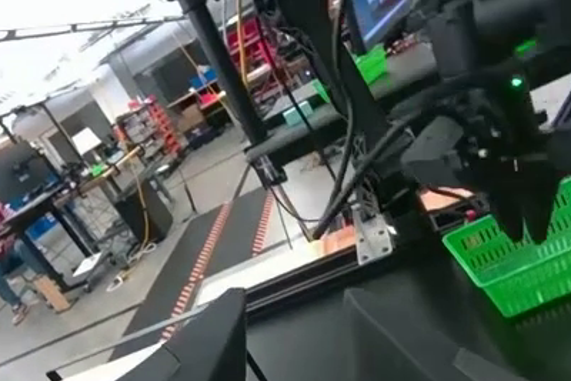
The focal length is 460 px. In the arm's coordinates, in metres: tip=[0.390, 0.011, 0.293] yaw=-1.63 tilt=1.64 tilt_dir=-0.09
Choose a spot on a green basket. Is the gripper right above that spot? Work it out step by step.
Green basket: at (527, 273)
Where the gripper would land: below the image
Error right in the image ≈ 0.161 m
Error up in the image ≈ 0.293 m
Image right, in the arm's axes = (cos(yaw), sin(yaw)) = (cos(-1.63), sin(-1.63)) = (-0.059, -0.998)
Image up, in the arm's axes = (-sin(yaw), cos(yaw)) = (0.998, -0.059)
Move = error right × image right + error up × image up = 0.161 × (-0.059, -0.998) + 0.293 × (0.998, -0.059) = (0.283, -0.178) m
New position = tip + move = (0.390, 0.011) + (0.283, -0.178) = (0.673, -0.167) m
Distance to move = √(0.283² + (-0.178)²) = 0.334 m
Lined up (within 0.02 m)? 0.334 ≥ 0.02, so no
